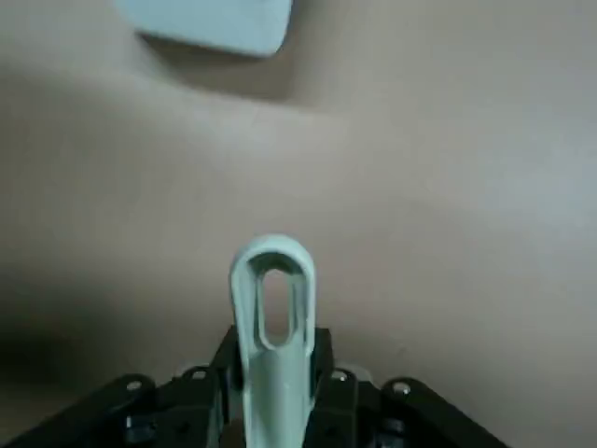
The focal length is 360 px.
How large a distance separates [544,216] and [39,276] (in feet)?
1.50

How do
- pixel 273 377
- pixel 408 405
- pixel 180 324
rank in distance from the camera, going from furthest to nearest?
pixel 180 324
pixel 273 377
pixel 408 405

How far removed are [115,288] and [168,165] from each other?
11.8 cm

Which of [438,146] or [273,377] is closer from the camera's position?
[273,377]

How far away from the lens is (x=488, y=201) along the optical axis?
331 mm

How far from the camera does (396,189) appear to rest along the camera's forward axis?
0.33 metres

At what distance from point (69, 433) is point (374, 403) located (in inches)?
3.07

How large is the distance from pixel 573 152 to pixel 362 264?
225 millimetres

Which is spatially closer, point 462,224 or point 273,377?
point 273,377

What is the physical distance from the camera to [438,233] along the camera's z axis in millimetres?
328

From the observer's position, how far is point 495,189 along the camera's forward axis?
13.04 inches

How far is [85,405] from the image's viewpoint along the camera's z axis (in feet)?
0.31

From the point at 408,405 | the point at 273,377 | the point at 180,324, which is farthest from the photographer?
the point at 180,324

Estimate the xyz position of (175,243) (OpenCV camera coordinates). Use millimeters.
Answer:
(-110, 12, 319)

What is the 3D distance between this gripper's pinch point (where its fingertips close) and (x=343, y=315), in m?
0.18

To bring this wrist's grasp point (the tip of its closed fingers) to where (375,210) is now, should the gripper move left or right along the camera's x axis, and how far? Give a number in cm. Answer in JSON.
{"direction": "right", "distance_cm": 7.6}

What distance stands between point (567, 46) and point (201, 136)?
0.35 metres

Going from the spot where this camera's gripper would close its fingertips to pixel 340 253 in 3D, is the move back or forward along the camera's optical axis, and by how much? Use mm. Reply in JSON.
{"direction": "forward", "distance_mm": 169}

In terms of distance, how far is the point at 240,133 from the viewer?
32.3 cm

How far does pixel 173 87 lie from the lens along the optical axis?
32.2 centimetres

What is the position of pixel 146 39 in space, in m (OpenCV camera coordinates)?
(-0.137, -0.170, 0.322)

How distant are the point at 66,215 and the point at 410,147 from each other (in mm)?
313

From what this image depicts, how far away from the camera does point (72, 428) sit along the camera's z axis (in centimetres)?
8.6

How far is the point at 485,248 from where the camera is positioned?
33.0cm

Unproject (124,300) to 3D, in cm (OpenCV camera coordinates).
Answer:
(-15.4, 6.2, 31.6)

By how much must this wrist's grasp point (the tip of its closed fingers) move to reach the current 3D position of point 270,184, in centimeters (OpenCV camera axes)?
(-1.8, -9.1, 16.8)
